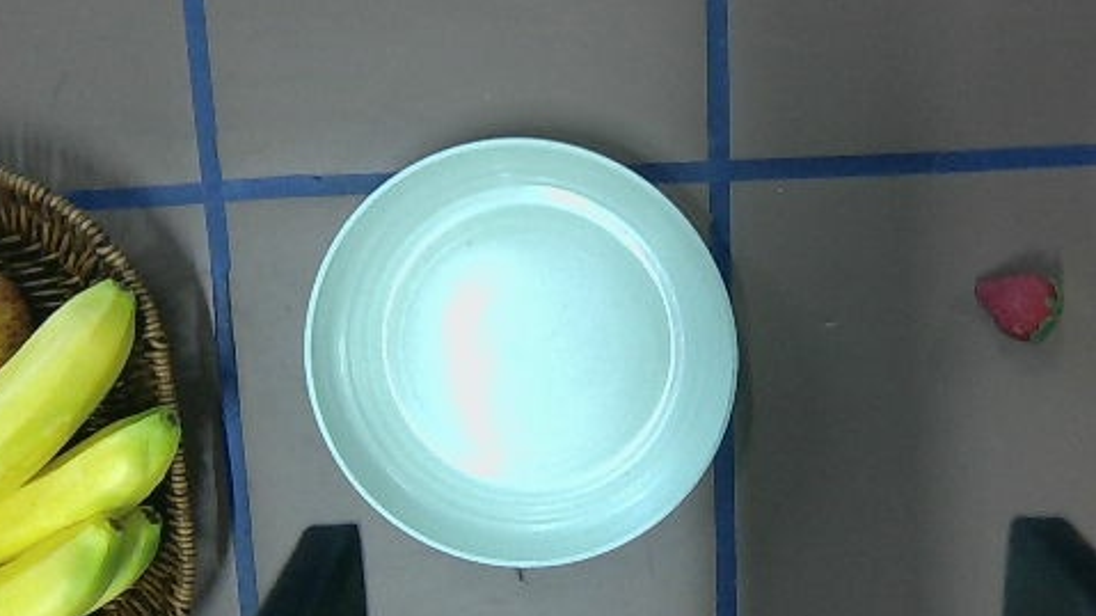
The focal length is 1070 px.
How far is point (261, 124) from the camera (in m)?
0.499
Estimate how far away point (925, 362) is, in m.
0.503
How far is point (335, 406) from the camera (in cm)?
49.6
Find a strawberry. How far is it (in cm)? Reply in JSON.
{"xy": [1023, 298], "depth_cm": 47.3}
